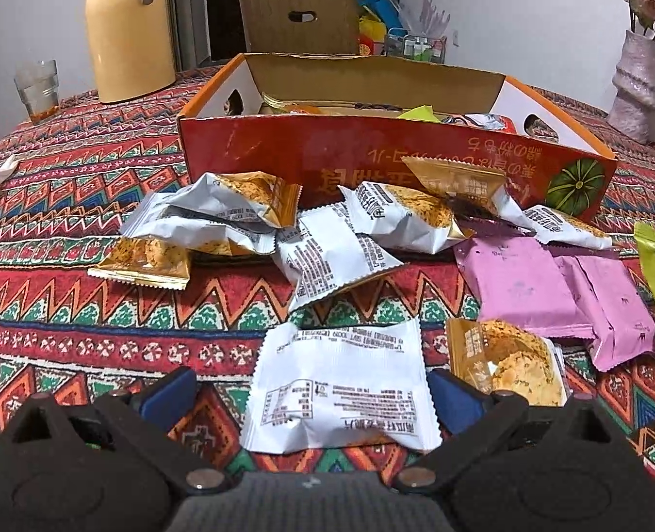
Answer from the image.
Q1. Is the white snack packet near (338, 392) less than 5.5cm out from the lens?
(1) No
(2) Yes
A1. 1

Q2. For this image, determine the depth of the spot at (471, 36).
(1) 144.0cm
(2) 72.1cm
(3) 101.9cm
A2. 1

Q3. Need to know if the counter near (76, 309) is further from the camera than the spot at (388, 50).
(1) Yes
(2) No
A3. 2

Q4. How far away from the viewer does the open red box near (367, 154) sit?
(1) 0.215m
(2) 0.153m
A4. 1

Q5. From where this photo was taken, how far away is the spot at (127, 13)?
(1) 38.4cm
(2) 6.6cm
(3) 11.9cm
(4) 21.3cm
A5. 1

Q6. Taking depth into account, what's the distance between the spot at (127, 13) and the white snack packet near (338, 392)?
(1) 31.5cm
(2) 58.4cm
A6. 2

